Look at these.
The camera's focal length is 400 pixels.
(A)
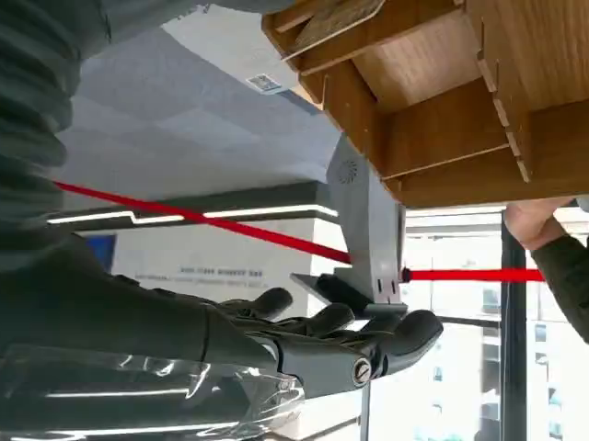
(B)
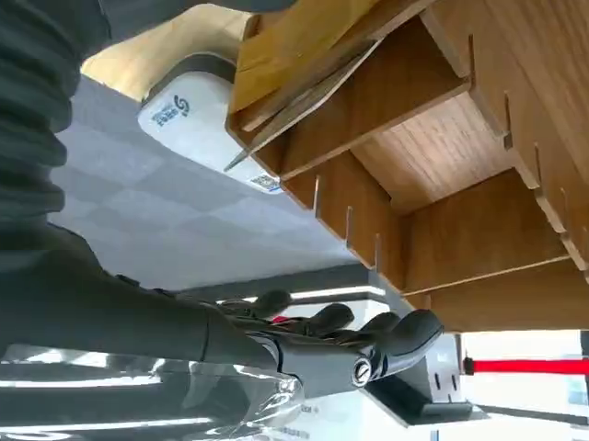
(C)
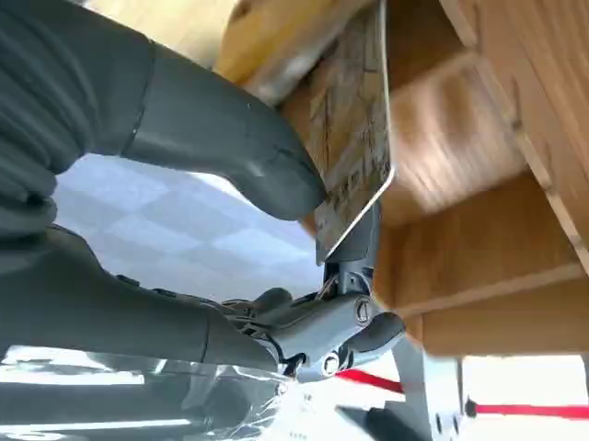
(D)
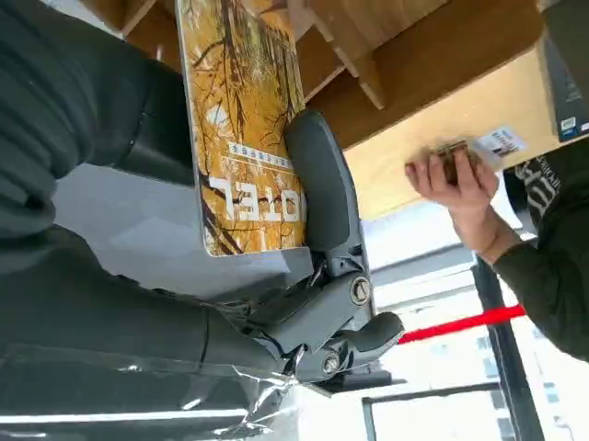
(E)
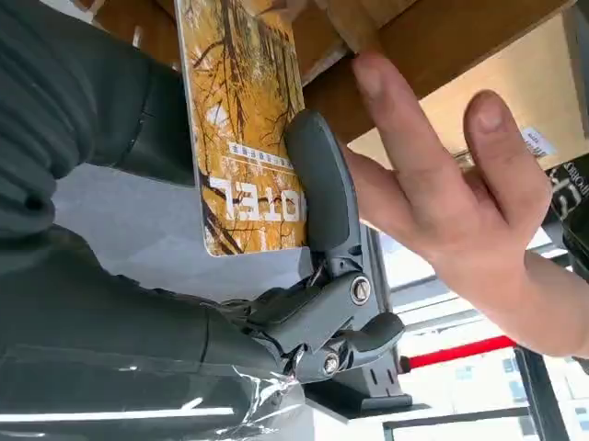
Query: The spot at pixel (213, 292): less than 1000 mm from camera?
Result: no
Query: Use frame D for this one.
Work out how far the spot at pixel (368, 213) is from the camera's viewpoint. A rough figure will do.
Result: Somewhere near 688 mm.
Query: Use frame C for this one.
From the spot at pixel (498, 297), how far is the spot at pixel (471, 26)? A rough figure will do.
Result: approx 147 mm
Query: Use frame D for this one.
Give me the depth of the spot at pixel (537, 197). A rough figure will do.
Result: 774 mm.
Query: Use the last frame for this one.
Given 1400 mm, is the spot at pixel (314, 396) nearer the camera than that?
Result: yes
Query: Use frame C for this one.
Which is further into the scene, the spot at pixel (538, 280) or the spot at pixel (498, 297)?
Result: It would be the spot at pixel (498, 297).
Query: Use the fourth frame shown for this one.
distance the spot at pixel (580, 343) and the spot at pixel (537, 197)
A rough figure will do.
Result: 295 mm or so.
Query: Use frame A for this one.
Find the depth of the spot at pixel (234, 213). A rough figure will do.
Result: The spot at pixel (234, 213) sits about 3573 mm away.
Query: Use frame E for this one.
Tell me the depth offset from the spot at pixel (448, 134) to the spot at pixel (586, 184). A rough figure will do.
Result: That's about 232 mm.
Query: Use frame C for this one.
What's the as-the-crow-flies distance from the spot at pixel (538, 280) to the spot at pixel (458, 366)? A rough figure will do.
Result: Estimated: 1407 mm.
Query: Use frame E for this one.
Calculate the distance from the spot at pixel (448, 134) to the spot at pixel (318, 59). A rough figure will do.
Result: The distance is about 282 mm.
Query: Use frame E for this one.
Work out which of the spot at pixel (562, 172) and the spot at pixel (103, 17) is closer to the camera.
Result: Looks like the spot at pixel (103, 17).
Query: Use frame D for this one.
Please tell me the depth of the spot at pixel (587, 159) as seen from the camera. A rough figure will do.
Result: 654 mm.
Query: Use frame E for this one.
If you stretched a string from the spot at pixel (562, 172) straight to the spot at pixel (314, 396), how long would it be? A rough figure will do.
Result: roughly 855 mm
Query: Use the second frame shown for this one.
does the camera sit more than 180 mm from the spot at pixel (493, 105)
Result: no
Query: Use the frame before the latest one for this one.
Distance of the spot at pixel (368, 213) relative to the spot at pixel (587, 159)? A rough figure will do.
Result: About 402 mm apart.
